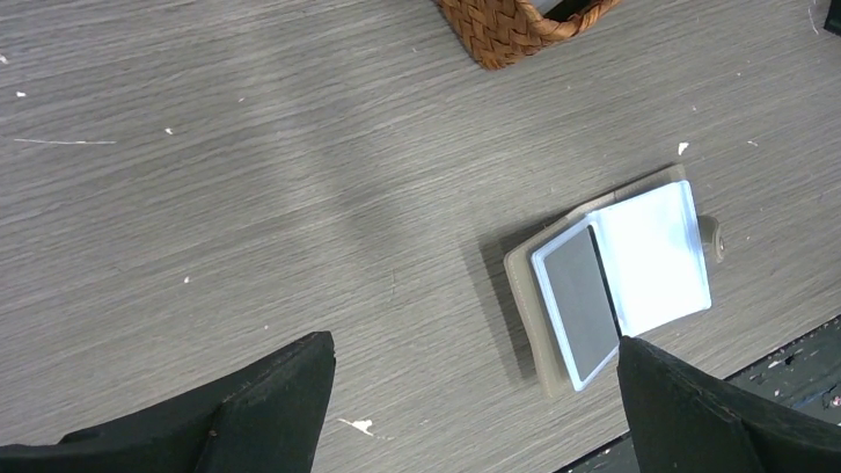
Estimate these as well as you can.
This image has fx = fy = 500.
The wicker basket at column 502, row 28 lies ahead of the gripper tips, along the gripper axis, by 17 centimetres.
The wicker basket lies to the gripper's right.
